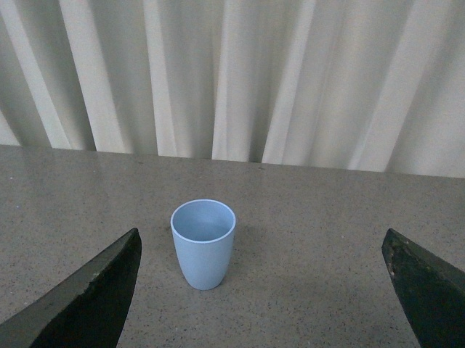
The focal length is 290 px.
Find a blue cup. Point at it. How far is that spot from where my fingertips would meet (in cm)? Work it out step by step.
Where the fingertips would meet: at (257, 239), depth ≈ 10.2 cm
Blue cup: at (202, 222), depth ≈ 40.1 cm
Ahead = object depth − fingertip depth = 40.1 − 10.2 = 29.9 cm
Right of the fingertips ≈ -5.0 cm
Down from the fingertips ≈ 4.0 cm
Straight-line distance = √(ahead² + right² + down²) = √(29.9² + (-5.0)² + 4.0²) = 30.6 cm
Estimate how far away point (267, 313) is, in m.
0.36
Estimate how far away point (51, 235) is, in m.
0.46
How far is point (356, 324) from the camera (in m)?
0.35
